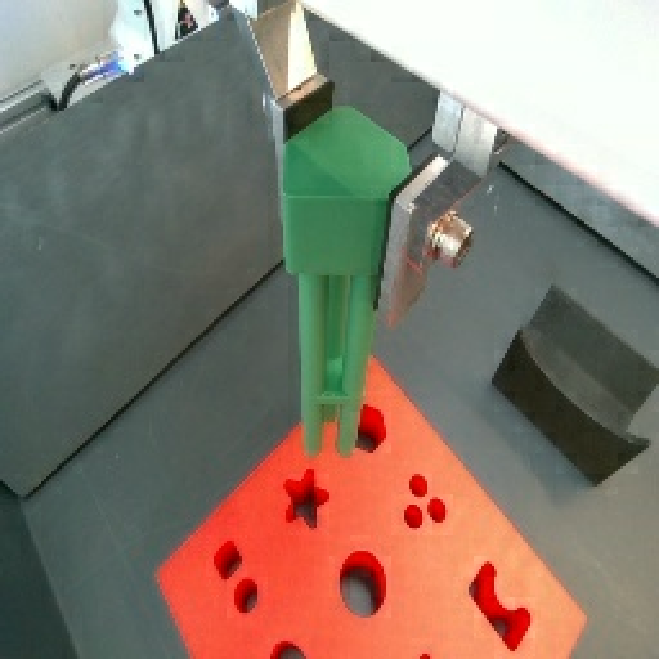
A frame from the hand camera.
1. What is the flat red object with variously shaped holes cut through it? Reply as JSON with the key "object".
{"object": "shape-sorting board"}
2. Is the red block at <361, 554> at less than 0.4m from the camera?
Yes
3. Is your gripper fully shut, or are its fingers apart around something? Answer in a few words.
Open, fingers apart around an object
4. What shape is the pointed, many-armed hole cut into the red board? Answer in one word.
Star
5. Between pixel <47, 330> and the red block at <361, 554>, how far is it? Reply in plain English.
Around 0.323m.
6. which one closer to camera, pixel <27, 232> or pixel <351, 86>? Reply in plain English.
I'd say pixel <27, 232>.
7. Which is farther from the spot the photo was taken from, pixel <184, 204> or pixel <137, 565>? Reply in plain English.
The more distant is pixel <184, 204>.
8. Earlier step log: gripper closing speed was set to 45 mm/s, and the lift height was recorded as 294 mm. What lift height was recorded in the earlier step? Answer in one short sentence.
The recorded lift height was 294 mm.
